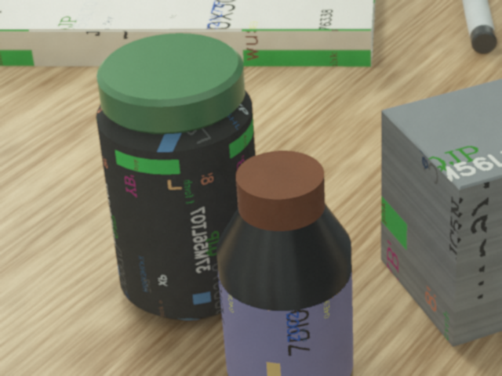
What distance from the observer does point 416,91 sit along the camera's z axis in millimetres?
672

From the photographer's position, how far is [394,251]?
536mm

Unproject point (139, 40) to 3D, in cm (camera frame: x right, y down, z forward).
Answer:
(-4.4, -5.9, 50.6)

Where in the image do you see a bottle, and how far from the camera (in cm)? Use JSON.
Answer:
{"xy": [285, 273], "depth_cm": 43.0}

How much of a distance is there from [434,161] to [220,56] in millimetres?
91

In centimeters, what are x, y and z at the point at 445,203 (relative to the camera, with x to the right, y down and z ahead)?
(7.2, 0.6, 47.5)

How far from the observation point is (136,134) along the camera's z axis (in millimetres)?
478

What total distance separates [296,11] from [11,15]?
161 mm

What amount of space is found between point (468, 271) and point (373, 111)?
18.7 centimetres

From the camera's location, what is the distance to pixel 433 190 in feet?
1.58

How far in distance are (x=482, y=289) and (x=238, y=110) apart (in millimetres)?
117

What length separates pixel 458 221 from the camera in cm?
46.9

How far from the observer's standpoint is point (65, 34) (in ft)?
2.31

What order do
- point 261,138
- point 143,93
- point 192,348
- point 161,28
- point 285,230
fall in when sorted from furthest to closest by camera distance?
1. point 161,28
2. point 261,138
3. point 192,348
4. point 143,93
5. point 285,230

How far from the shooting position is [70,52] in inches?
28.01

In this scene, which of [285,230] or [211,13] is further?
[211,13]

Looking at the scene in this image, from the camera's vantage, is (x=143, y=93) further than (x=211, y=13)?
No

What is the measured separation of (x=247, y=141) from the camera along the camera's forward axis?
1.618ft
